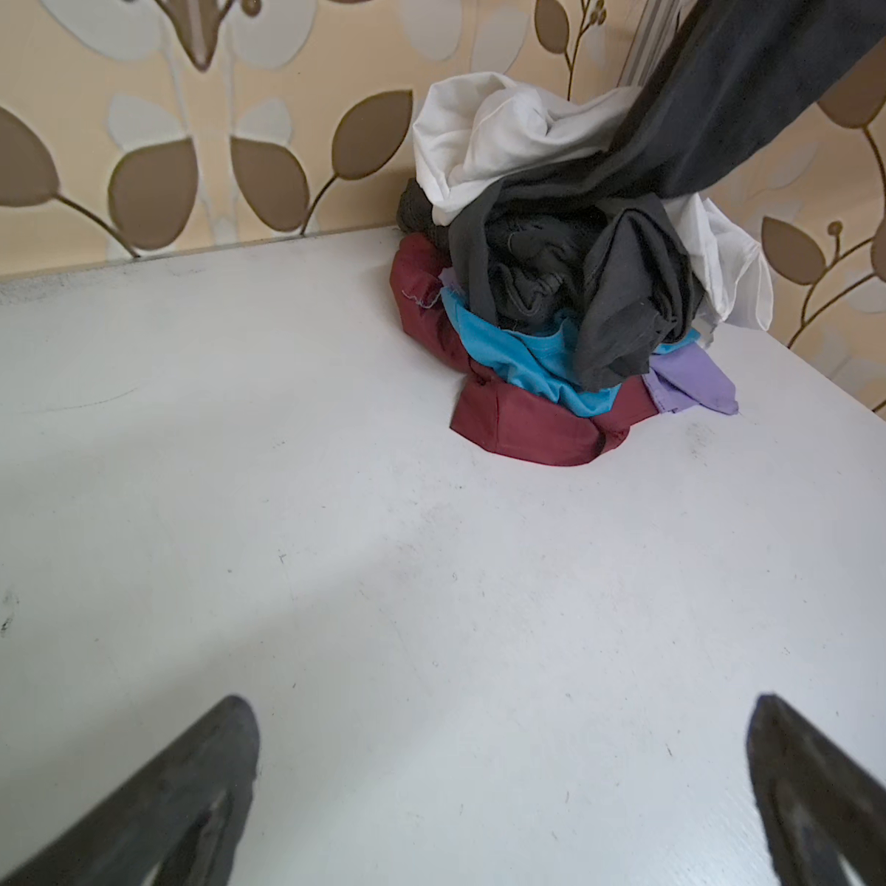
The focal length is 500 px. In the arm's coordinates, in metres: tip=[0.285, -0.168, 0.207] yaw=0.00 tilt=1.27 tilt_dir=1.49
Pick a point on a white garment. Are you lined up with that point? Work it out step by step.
White garment: pixel (488, 130)
Going straight down, the gripper lands at: (394, 876)
Offset right in the image ≈ -0.007 m (measured in the arm's xy plane; from this camera angle, the point appears right of the landing spot)
Offset up in the image ≈ 0.396 m
Image right, in the arm's axes = (cos(yaw), sin(yaw)) = (cos(0.00), sin(0.00)) = (1.000, 0.000)
Image up, in the arm's axes = (-sin(yaw), cos(yaw)) = (0.000, 1.000)
Move = offset right × image right + offset up × image up = -0.007 × (1.000, 0.000) + 0.396 × (0.000, 1.000) = (-0.007, 0.396) m
Target = tip + move = (0.285, -0.168) + (-0.007, 0.396) = (0.278, 0.228) m
Distance to move = √((-0.007)² + 0.396²) = 0.396 m
Lined up (within 0.02 m)? 0.396 ≥ 0.02, so no
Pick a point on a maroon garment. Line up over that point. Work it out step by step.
Maroon garment: pixel (527, 434)
Going straight down, the gripper lands at: (394, 876)
Offset right in the image ≈ 0.068 m
Offset up in the image ≈ 0.266 m
Image right, in the arm's axes = (cos(yaw), sin(yaw)) = (cos(0.00), sin(0.00)) = (1.000, 0.000)
Image up, in the arm's axes = (-sin(yaw), cos(yaw)) = (0.000, 1.000)
Move = offset right × image right + offset up × image up = 0.068 × (1.000, 0.000) + 0.266 × (0.000, 1.000) = (0.068, 0.266) m
Target = tip + move = (0.285, -0.168) + (0.068, 0.266) = (0.353, 0.098) m
Distance to move = √(0.068² + 0.266²) = 0.275 m
Lined up to begin with (within 0.02 m)? 0.275 ≥ 0.02, so no
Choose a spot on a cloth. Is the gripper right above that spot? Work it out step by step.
Cloth: pixel (712, 108)
Going straight down, the gripper lands at: (394, 876)
Offset right in the image ≈ 0.128 m
Offset up in the image ≈ 0.337 m
Image right, in the arm's axes = (cos(yaw), sin(yaw)) = (cos(0.00), sin(0.00)) = (1.000, 0.000)
Image up, in the arm's axes = (-sin(yaw), cos(yaw)) = (0.000, 1.000)
Move = offset right × image right + offset up × image up = 0.128 × (1.000, 0.000) + 0.337 × (0.000, 1.000) = (0.128, 0.337) m
Target = tip + move = (0.285, -0.168) + (0.128, 0.337) = (0.413, 0.169) m
Distance to move = √(0.128² + 0.337²) = 0.360 m
Lined up (within 0.02 m)? 0.360 ≥ 0.02, so no
